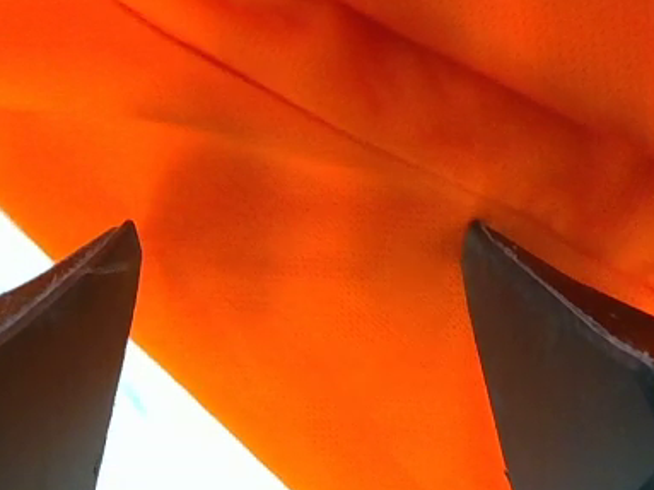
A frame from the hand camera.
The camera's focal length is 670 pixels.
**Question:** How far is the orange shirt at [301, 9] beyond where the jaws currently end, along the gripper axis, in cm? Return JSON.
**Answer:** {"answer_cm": 3.4}

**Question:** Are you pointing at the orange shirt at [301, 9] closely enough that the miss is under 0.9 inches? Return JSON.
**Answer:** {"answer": false}

